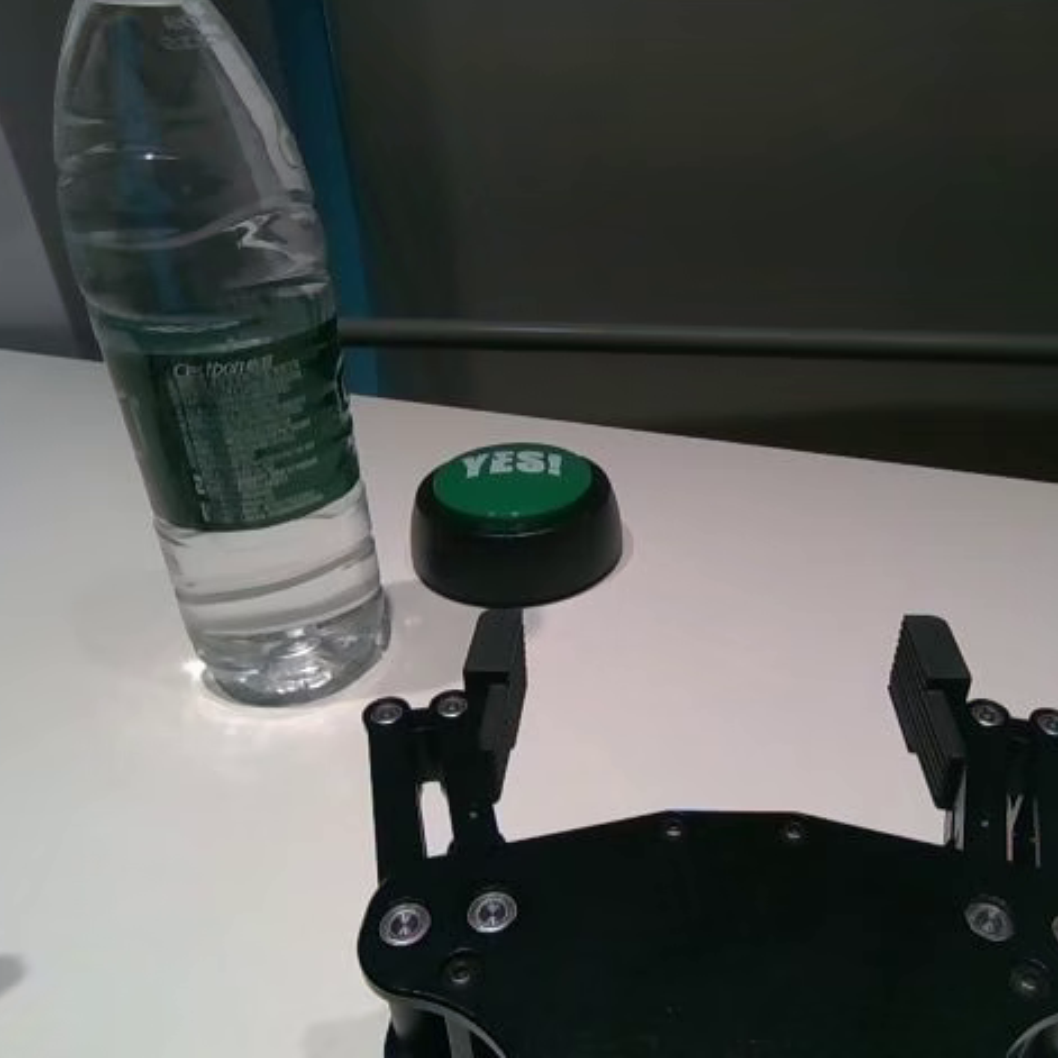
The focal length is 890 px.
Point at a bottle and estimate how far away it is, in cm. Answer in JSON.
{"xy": [185, 194], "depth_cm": 21.4}
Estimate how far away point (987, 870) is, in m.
0.109
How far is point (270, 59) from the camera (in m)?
0.845
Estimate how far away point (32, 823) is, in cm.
24.9
